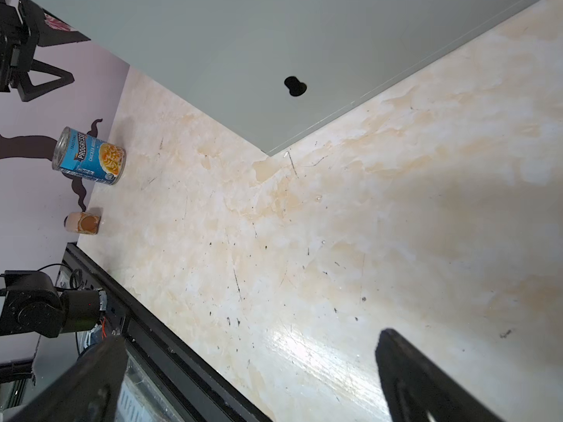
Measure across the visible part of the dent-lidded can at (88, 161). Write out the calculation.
Physical span: about 8.0 cm
Endpoints: (82, 177), (97, 138)
Span in pixels = sqrt((97 - 82)^2 + (177 - 138)^2) = 42 px
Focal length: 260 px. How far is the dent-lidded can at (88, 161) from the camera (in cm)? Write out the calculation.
Distance = focal length * physical span / span in pixels = 260 * 8.0 / 42 = 49.5 cm
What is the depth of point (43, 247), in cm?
66.4
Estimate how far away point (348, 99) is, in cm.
23.7
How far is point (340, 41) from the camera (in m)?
0.184
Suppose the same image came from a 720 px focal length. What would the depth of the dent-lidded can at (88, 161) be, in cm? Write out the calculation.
Distance = focal length * physical span / span in pixels = 720 * 8.0 / 42 = 137.1 cm
